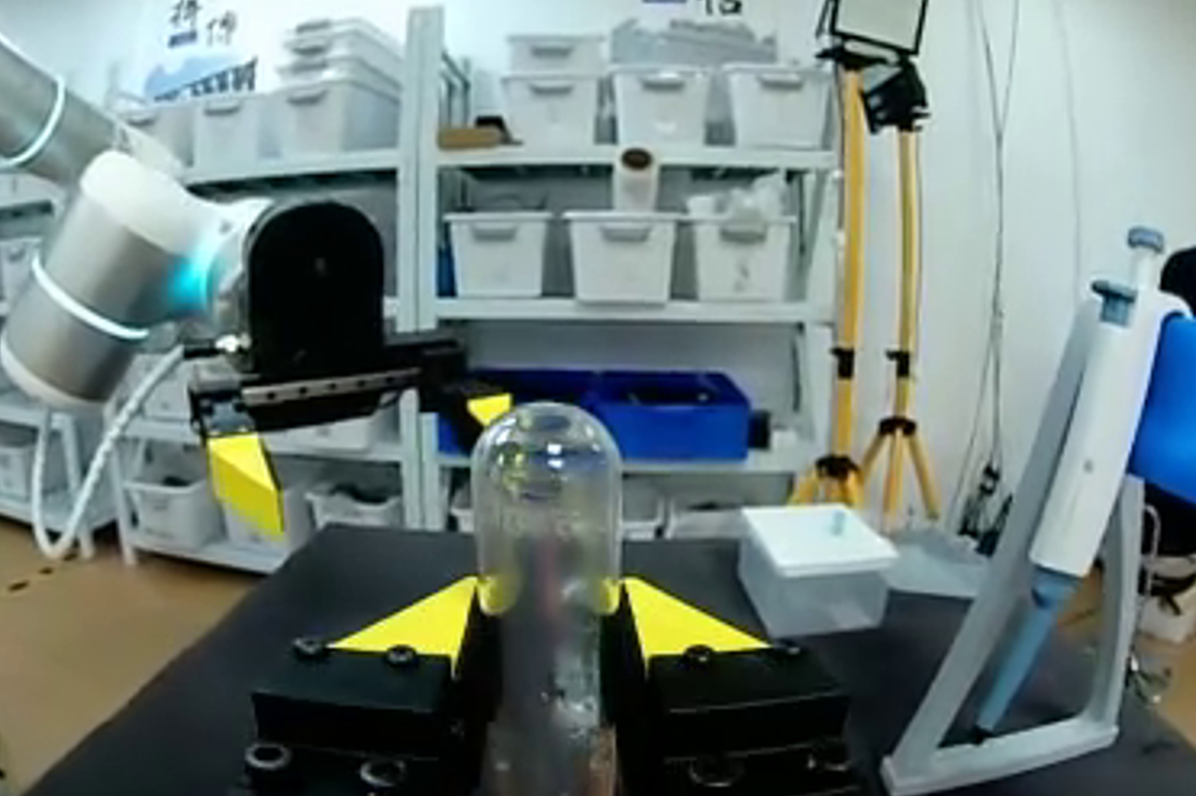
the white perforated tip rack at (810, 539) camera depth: 510 millimetres
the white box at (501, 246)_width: 241 millimetres
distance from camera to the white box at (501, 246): 1855 millimetres
